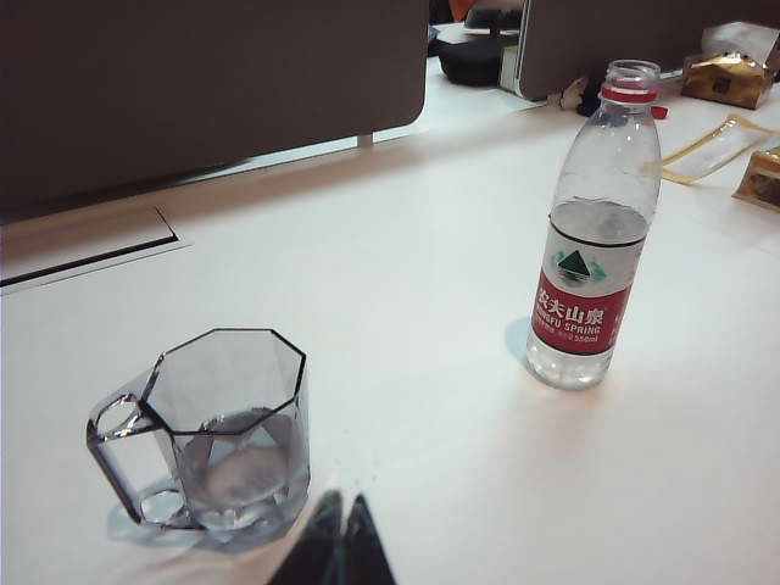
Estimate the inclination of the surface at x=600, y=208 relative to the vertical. 10°
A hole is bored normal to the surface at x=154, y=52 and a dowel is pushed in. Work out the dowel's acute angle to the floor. 3°
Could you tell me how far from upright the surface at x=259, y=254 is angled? 90°
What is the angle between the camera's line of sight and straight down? 55°
